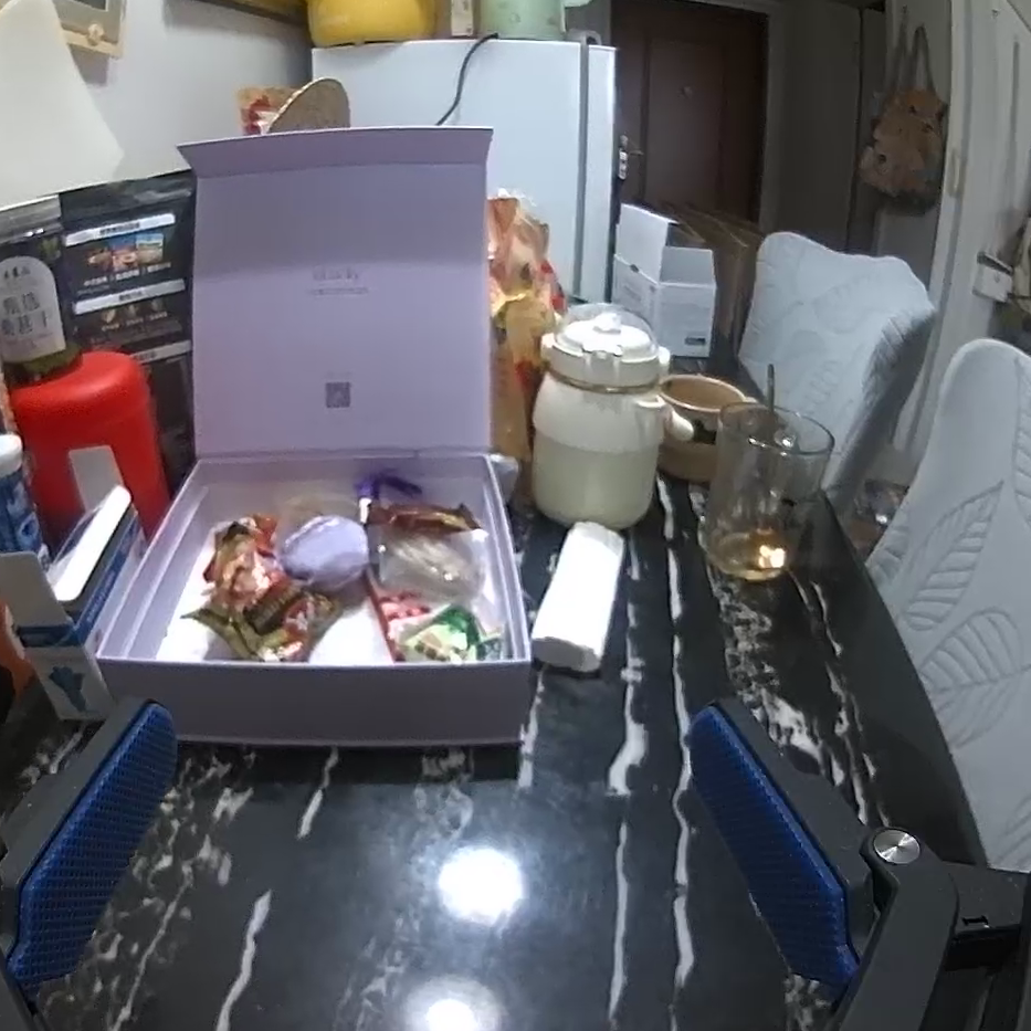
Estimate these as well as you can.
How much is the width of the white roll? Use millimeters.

45 mm

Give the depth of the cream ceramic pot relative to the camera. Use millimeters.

459 mm

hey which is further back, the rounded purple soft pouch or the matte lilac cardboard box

the rounded purple soft pouch

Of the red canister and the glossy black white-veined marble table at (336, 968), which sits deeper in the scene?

the red canister

